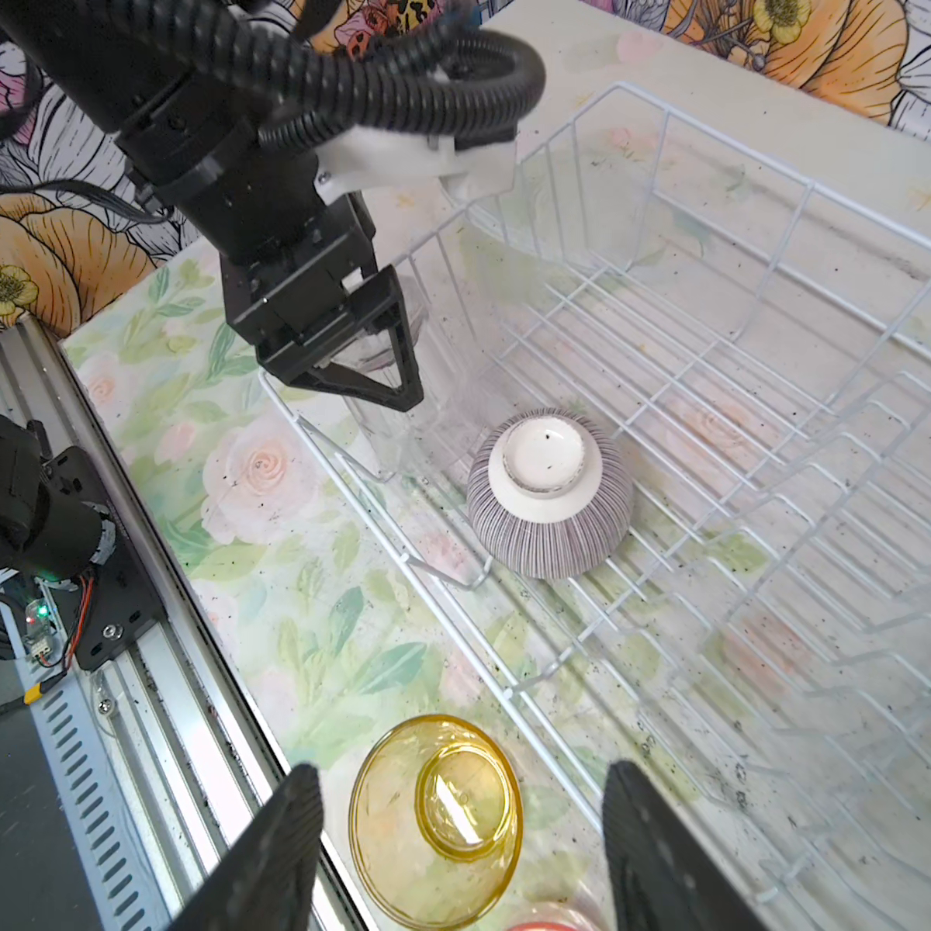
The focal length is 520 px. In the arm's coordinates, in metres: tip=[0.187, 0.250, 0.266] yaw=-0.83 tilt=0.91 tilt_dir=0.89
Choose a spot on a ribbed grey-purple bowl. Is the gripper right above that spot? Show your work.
Ribbed grey-purple bowl: at (551, 492)
Going straight down, the gripper lands at: (535, 760)
Offset right in the picture ≈ 0.022 m
Offset up in the picture ≈ 0.131 m
Picture right, in the arm's axes = (cos(yaw), sin(yaw)) = (cos(-0.83), sin(-0.83)) = (0.675, -0.738)
Picture up, in the arm's axes = (-sin(yaw), cos(yaw)) = (0.738, 0.675)
Move = offset right * picture right + offset up * picture up = 0.022 * (0.675, -0.738) + 0.131 * (0.738, 0.675) = (0.112, 0.072) m
Target = tip + move = (0.187, 0.250) + (0.112, 0.072) = (0.299, 0.322) m
Distance to move = sqrt(0.112^2 + 0.072^2) = 0.133 m
Lined up (within 0.02 m)? 0.133 >= 0.02, so no
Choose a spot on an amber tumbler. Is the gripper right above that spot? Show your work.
Amber tumbler: at (434, 818)
Going straight down, the gripper lands at: (535, 760)
Offset right in the picture ≈ -0.064 m
Offset up in the picture ≈ -0.030 m
Picture right, in the arm's axes = (cos(yaw), sin(yaw)) = (cos(-0.83), sin(-0.83)) = (0.675, -0.738)
Picture up, in the arm's axes = (-sin(yaw), cos(yaw)) = (0.738, 0.675)
Move = offset right * picture right + offset up * picture up = -0.064 * (0.675, -0.738) + (-0.030) * (0.738, 0.675) = (-0.065, 0.027) m
Target = tip + move = (0.187, 0.250) + (-0.065, 0.027) = (0.122, 0.277) m
Distance to move = sqrt((-0.065)^2 + 0.027^2) = 0.070 m
Lined up (within 0.02 m)? 0.070 >= 0.02, so no
